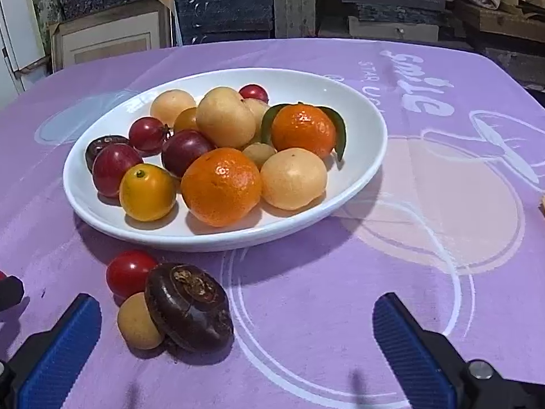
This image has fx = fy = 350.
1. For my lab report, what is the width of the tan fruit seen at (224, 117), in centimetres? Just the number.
5
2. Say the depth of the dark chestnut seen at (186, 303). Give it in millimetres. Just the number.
147
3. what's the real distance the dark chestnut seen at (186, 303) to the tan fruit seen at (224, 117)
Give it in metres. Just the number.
0.13
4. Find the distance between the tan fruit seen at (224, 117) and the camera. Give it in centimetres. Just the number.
23
